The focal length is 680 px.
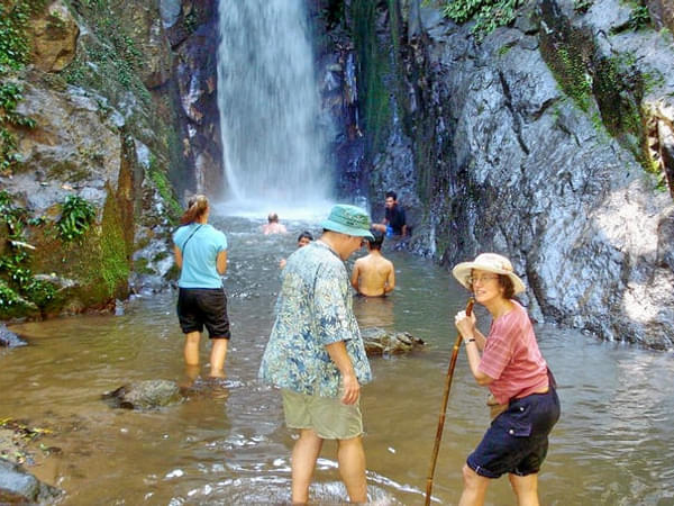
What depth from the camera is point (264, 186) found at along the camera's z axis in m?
28.7

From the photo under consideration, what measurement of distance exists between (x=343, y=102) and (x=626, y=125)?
56.2 ft

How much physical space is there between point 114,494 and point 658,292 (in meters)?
6.74

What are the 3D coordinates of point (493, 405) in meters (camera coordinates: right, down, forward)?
(0.84, 0.82, 3.66)

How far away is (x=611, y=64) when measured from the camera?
10.7 metres

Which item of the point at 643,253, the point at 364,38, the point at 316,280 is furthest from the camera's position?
the point at 364,38

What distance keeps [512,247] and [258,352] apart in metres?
5.34

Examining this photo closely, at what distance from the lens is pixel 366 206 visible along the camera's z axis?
2243 cm

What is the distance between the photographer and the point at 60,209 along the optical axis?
9.71 m

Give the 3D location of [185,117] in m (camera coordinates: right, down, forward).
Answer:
(-5.78, -5.18, 26.04)

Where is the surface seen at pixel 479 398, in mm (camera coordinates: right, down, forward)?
(1284, 1315, 6170)

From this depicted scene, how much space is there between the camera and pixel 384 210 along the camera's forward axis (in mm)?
19636

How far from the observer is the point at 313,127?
27.7 meters

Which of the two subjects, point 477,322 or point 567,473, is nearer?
point 567,473

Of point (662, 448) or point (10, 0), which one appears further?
point (10, 0)

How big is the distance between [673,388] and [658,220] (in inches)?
120

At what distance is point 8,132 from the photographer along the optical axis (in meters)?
9.85

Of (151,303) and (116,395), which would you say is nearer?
(116,395)

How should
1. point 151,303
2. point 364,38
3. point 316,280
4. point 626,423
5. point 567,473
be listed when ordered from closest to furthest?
1. point 316,280
2. point 567,473
3. point 626,423
4. point 151,303
5. point 364,38

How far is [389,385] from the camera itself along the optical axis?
259 inches

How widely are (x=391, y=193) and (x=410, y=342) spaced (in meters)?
10.1

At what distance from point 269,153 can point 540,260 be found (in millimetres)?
19600

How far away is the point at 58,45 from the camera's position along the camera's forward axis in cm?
1189
